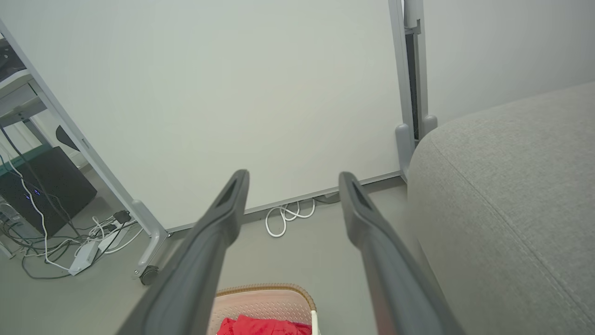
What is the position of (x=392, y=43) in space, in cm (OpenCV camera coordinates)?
(24.1, -30.5, 56.1)

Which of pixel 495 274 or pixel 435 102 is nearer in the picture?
pixel 495 274

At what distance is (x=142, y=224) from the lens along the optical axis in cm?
85.6

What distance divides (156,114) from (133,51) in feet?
0.554

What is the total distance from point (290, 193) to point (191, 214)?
0.387 meters

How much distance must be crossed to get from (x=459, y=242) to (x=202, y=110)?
655mm

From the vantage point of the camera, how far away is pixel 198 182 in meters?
0.779

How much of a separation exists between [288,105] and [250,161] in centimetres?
22.1

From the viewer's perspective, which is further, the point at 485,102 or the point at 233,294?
the point at 485,102

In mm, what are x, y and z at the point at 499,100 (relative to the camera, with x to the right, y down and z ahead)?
(586, -188, 631)

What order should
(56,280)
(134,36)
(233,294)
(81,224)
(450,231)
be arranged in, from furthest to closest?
(81,224) → (56,280) → (134,36) → (233,294) → (450,231)

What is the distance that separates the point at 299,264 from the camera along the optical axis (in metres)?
0.662

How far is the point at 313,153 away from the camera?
718 mm

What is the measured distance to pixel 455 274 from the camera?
0.299 metres

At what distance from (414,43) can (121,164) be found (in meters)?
0.955

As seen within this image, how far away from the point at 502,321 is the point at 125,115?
88.9cm

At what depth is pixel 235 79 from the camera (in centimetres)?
60.8

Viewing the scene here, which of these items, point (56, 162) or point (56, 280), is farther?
point (56, 162)

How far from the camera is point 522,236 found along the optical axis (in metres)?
0.206

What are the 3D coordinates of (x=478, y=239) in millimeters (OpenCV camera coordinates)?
(205, 83, 248)

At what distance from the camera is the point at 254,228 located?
2.825 ft

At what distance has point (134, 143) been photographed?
707mm

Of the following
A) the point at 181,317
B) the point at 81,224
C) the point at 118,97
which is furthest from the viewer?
the point at 81,224
